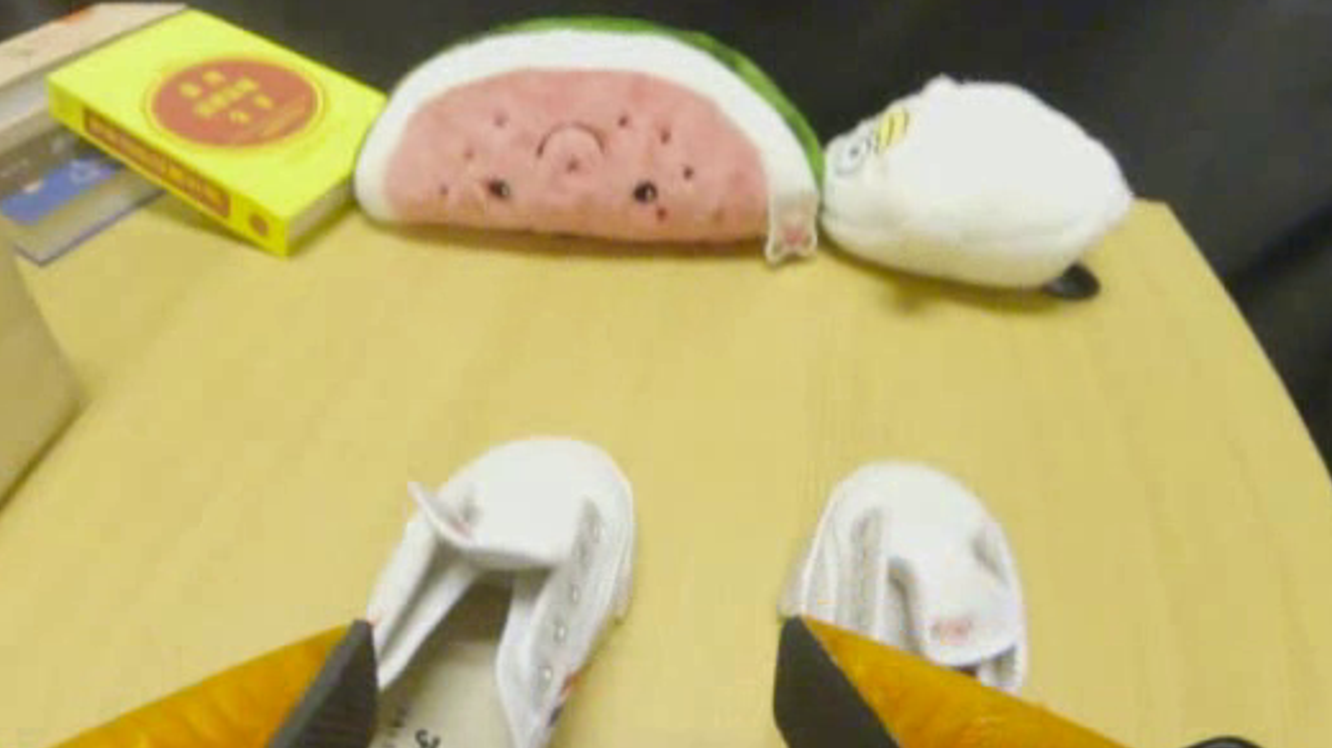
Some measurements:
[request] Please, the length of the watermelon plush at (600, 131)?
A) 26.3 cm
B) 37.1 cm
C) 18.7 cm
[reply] A) 26.3 cm
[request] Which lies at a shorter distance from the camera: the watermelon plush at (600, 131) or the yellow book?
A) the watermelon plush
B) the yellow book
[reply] A) the watermelon plush
